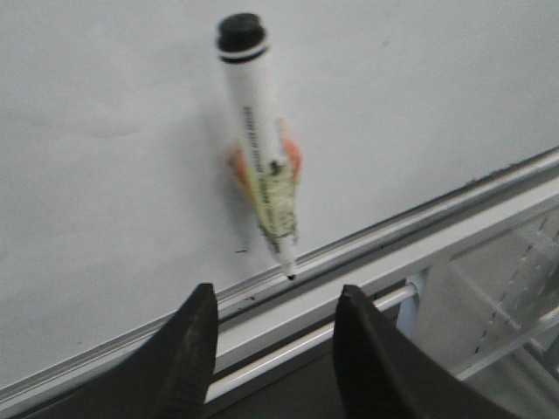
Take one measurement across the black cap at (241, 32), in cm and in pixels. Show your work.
Actual span ≈ 1.4 cm
Edge pixels: (219, 32), (265, 32)
Apparent span = 265 - 219 = 46 px
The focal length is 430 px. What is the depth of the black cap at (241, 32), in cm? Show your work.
Depth = focal length * actual span / apparent span = 430 * 1.4 / 46 = 13.1 cm
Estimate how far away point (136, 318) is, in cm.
22.4
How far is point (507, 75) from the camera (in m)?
0.24
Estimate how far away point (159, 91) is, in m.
0.15
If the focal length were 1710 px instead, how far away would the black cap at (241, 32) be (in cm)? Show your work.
Depth = focal length * actual span / apparent span = 1710 * 1.4 / 46 = 52.0 cm
